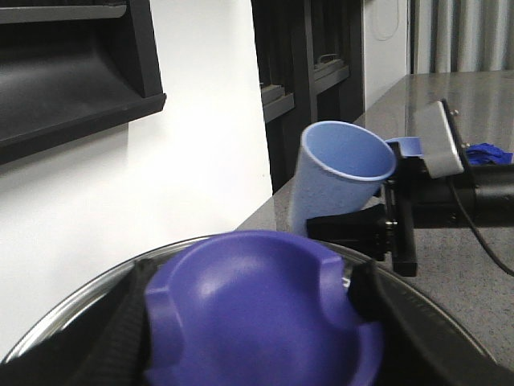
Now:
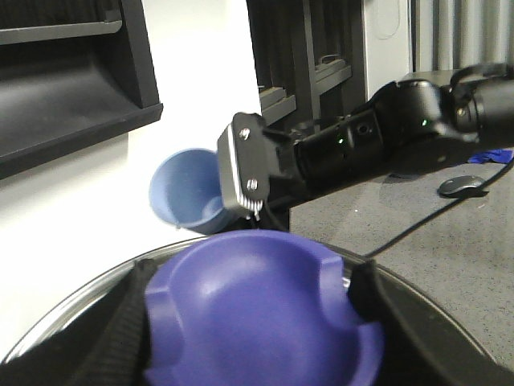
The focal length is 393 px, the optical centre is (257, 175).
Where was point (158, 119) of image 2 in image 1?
[161, 109]
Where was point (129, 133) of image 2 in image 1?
[130, 123]
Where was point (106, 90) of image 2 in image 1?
[108, 77]
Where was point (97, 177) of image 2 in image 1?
[96, 168]
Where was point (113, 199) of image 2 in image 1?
[112, 192]
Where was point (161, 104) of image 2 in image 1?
[163, 94]
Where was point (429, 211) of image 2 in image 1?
hidden
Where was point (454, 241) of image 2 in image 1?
[457, 242]
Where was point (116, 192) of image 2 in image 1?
[114, 184]
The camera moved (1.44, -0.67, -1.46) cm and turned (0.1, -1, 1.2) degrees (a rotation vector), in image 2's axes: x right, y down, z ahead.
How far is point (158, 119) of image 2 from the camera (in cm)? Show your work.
Same point in image 1: (161, 109)
Lens distortion: small
With the camera's turn undone = (161, 109) rotated by (-0.1, 1, -1.2) degrees = (167, 112)
Disparity in x = 167 - 158 = 9 px, too small to triangulate
Estimated depth ≈ 52.8 cm
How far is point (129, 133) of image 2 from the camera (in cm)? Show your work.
Same point in image 1: (130, 123)
Lens distortion: small
With the camera's turn undone = (130, 123) rotated by (-0.1, 1, -1.2) degrees = (137, 127)
Disparity in x = 137 - 129 = 8 px, too small to triangulate
Estimated depth ≈ 56.6 cm
